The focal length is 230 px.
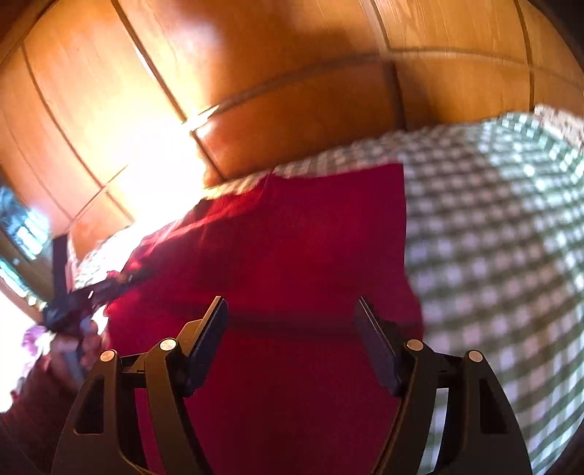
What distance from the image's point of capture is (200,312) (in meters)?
0.214

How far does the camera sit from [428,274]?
0.170 m

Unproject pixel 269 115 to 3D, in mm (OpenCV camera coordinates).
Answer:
(-45, -241, 364)

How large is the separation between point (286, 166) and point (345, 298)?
0.926 feet

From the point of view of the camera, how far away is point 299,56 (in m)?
0.274

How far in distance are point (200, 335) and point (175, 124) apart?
1.507 ft

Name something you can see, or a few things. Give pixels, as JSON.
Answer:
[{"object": "garment", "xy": [292, 249]}, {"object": "checked cover", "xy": [493, 256]}]

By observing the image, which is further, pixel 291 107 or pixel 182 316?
pixel 291 107

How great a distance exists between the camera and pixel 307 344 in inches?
6.47

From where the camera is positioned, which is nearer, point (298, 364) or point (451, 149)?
point (298, 364)

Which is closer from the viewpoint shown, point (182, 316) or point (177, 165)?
point (182, 316)

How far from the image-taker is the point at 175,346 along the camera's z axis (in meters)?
0.068

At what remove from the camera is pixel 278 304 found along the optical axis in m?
0.186

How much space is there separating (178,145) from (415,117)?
494mm

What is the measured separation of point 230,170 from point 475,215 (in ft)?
1.476

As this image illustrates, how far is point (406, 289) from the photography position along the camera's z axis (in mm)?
165

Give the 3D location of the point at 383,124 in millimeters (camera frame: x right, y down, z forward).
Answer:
(171, -231, 359)

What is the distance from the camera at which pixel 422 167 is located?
24.4cm
